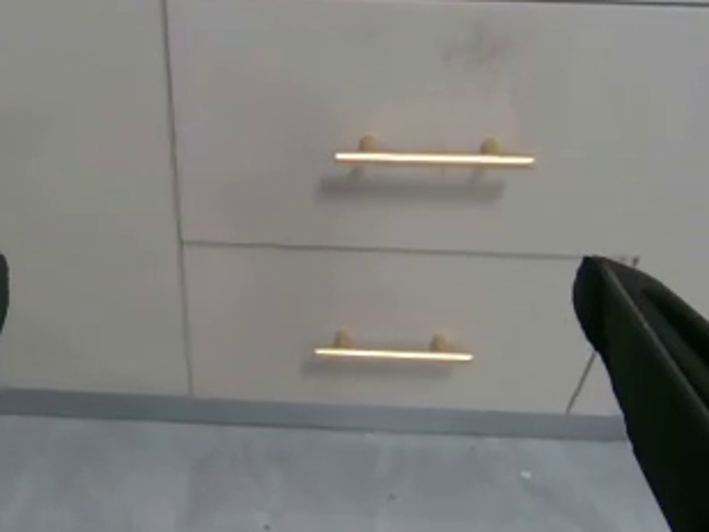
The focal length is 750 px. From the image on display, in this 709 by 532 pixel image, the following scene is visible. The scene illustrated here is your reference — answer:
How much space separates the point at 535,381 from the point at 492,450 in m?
0.15

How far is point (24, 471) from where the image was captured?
79.2 cm

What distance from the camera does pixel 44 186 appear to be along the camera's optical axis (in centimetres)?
59.4

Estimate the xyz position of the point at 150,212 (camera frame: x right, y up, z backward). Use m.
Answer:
(-0.172, 0.045, -0.616)

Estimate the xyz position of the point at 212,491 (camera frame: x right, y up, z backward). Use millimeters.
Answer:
(-155, -247, -795)

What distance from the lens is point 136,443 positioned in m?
0.83

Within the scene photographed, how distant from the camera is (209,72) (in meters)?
0.54

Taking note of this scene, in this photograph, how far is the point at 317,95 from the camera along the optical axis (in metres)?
0.55

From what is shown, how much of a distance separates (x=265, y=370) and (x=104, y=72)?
33.5 cm

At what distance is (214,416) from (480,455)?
12.01 inches

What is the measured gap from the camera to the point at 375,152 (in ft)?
1.92

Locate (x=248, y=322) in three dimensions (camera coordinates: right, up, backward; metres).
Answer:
(-0.100, -0.053, -0.697)

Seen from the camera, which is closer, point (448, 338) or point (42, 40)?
point (42, 40)

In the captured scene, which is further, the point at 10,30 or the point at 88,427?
the point at 88,427

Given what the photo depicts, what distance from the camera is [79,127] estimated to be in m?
0.56

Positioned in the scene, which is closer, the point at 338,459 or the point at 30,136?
the point at 30,136

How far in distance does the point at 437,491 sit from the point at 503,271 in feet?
0.95

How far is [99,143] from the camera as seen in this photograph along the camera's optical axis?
1.878 ft

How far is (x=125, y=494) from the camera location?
0.78 meters

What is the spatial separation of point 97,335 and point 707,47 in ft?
1.83
